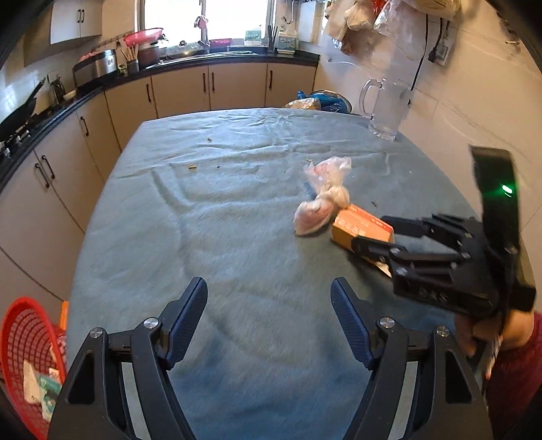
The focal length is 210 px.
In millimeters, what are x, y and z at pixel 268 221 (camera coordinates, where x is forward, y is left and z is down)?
(224, 1, -4)

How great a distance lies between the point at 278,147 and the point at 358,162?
0.464ft

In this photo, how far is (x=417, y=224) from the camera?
0.18 metres

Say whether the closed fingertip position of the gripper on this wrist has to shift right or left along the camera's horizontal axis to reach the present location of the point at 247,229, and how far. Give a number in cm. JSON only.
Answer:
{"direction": "left", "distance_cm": 2.3}

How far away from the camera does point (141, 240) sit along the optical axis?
192mm

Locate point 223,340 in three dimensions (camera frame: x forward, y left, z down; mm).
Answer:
(142, 36, 90)

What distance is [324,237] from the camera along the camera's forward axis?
218 millimetres

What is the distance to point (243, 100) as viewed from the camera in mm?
1181

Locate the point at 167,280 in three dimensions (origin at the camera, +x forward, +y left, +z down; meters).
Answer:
(0.168, 0.093, 0.050)

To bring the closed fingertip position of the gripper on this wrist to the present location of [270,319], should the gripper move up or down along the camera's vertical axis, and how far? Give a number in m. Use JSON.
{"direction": "down", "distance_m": 0.042}

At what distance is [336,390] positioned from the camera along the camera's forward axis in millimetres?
119

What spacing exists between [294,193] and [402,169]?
10.18 inches

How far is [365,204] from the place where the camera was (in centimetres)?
26.0

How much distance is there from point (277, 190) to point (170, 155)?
0.610 ft

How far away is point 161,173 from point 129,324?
0.687ft

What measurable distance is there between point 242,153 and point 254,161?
1.20 inches

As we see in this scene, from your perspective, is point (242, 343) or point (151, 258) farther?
point (151, 258)

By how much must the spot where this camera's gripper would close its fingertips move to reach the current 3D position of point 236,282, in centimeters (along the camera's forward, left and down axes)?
(4.6, 2.8, 1.5)

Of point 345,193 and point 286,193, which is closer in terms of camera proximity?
point 345,193

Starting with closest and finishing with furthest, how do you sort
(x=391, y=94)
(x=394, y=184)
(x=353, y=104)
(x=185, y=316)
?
(x=185, y=316)
(x=394, y=184)
(x=391, y=94)
(x=353, y=104)

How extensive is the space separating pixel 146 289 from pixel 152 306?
0.060 ft

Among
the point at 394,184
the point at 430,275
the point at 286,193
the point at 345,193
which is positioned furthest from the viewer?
the point at 394,184

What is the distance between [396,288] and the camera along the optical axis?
12.1 centimetres

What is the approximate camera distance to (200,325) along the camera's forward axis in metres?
0.15

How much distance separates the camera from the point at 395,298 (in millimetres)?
175

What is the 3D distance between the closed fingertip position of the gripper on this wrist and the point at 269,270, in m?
0.06

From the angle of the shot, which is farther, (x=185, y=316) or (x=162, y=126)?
(x=162, y=126)
